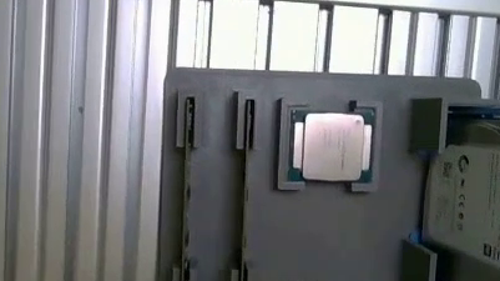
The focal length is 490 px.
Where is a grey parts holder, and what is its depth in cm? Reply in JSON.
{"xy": [324, 236], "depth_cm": 32.4}
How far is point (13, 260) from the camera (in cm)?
32.7
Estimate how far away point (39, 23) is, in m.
0.316
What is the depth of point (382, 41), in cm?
32.6
